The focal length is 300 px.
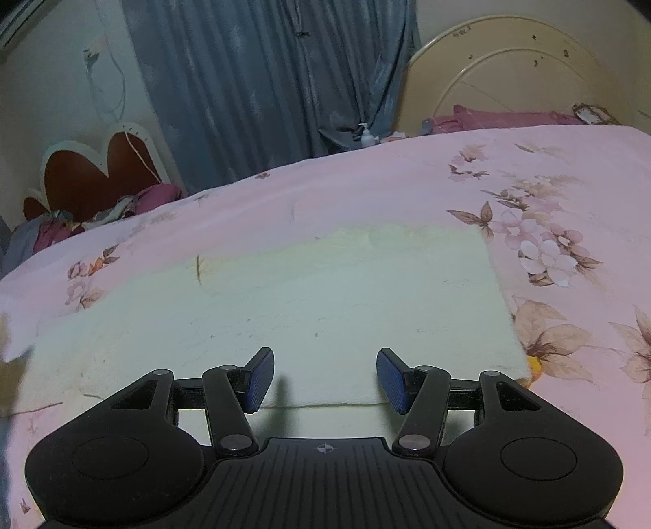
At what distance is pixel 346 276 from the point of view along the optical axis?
248mm

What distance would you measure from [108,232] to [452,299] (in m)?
0.567

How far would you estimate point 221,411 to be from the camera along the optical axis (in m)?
0.069

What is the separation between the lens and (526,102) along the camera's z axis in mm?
1180

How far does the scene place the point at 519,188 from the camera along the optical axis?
0.977ft

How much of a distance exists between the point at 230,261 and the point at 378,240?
150 millimetres

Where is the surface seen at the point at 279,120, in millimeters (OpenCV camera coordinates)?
(-224, -750, 1270)

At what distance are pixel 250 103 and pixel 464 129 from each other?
1014mm

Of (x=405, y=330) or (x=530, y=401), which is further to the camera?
(x=405, y=330)

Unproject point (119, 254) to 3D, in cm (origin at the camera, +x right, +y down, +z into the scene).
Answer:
(-30.8, -3.9, 37.2)

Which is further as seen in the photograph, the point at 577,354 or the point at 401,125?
the point at 401,125

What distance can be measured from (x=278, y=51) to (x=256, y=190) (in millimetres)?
1088

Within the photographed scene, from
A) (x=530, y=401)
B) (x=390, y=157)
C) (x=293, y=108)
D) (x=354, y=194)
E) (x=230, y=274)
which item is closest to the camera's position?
(x=530, y=401)

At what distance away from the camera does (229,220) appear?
368mm

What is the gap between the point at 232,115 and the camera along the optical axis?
123.2 centimetres

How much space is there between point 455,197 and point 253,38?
1.287 metres

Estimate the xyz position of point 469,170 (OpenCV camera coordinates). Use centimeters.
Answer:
(18.5, -14.3, 34.5)

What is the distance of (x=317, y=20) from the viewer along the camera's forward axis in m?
0.972

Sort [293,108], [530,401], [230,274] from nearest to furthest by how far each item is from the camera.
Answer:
[530,401] → [230,274] → [293,108]

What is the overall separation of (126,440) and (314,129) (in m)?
1.460

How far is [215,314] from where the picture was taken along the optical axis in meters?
0.248

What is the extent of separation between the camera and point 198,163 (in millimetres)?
1362
